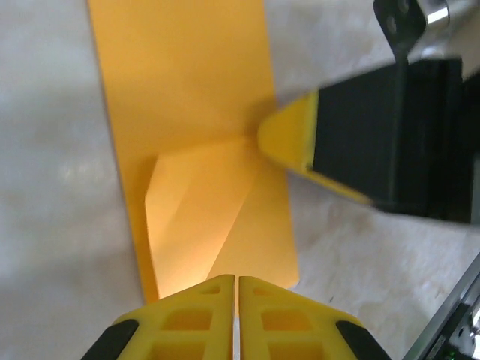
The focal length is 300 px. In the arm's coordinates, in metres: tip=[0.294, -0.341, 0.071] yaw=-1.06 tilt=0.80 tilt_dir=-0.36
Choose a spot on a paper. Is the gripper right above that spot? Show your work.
Paper: pixel (185, 65)
Going straight down, the gripper lands at: (163, 258)
Error right in the picture ~ 0.009 m
Error up in the picture ~ 0.092 m
Picture right, in the arm's axes = (cos(yaw), sin(yaw)) = (cos(-1.06), sin(-1.06)) = (0.489, -0.872)
Picture up, in the arm's axes = (-sin(yaw), cos(yaw)) = (0.872, 0.489)
Move = error right * picture right + error up * picture up = 0.009 * (0.489, -0.872) + 0.092 * (0.872, 0.489) = (0.085, 0.037) m
Goal = tip + move = (0.294, -0.341) + (0.085, 0.037) = (0.379, -0.304) m
Length of the move = sqrt(0.085**2 + 0.037**2) = 0.093 m
Lined up (within 0.02 m)? 0.093 >= 0.02, so no
